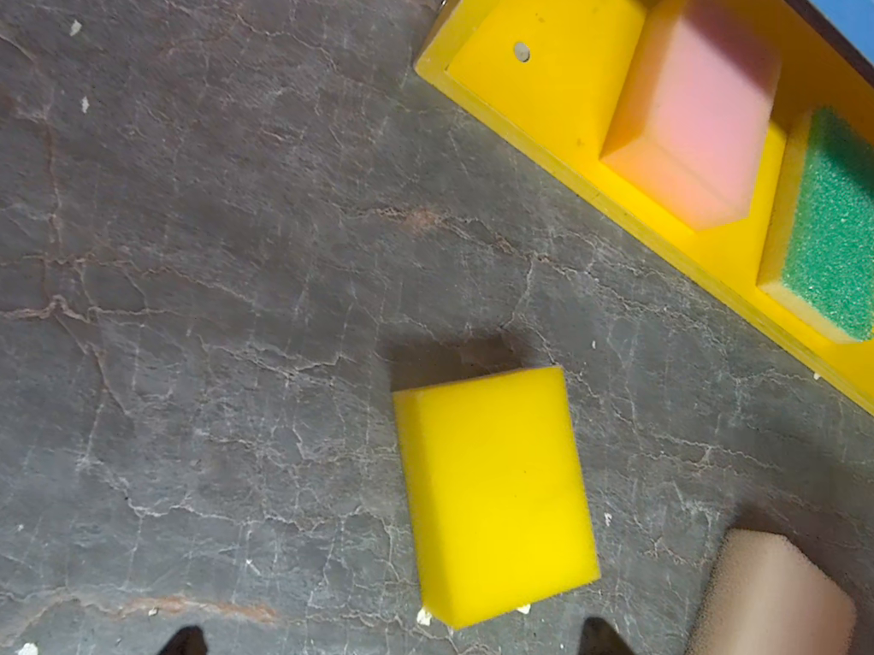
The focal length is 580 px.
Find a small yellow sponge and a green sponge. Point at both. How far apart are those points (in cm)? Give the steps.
Small yellow sponge: at (487, 437), depth ≈ 23.1 cm
Green sponge: at (829, 223), depth ≈ 32.7 cm
Offset in the image plane ≈ 23.1 cm
Depth offset = 32.7 - 23.1 = 9.6 cm
Total distance = √(offset in the image plane² + depth offset²) = √(23.1² + 9.6²) = 25.0 cm
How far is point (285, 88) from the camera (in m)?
0.25
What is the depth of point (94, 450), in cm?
20.6
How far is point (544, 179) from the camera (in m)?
0.30
